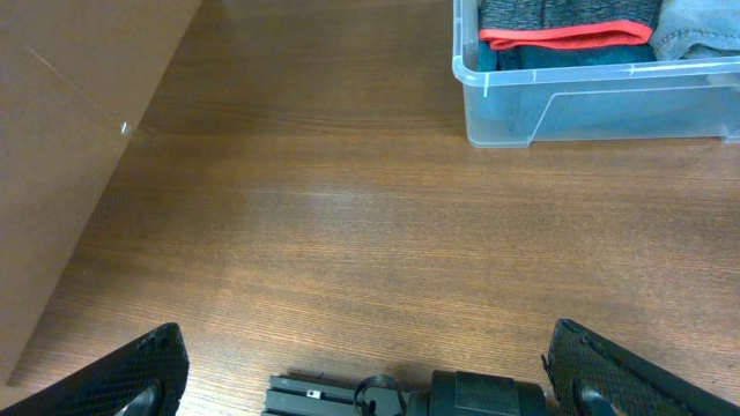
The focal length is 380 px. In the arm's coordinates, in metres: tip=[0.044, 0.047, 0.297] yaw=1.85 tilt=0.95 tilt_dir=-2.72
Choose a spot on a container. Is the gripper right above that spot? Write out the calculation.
Container: at (653, 99)
Going straight down, the gripper lands at: (428, 387)
Error right in the picture ≈ 0.240 m
Error up in the picture ≈ 0.253 m
Picture right, in the arm's axes = (cos(yaw), sin(yaw)) = (cos(1.85), sin(1.85)) = (-0.276, 0.961)
Picture up, in the arm's axes = (-sin(yaw), cos(yaw)) = (-0.961, -0.276)
Move = error right × picture right + error up × picture up = 0.240 × (-0.276, 0.961) + 0.253 × (-0.961, -0.276) = (-0.309, 0.161) m
New position = tip + move = (0.044, 0.047) + (-0.309, 0.161) = (-0.265, 0.208) m
Length of the move = √((-0.309)² + 0.161²) = 0.348 m
Lined up (within 0.02 m)? 0.348 ≥ 0.02, so no
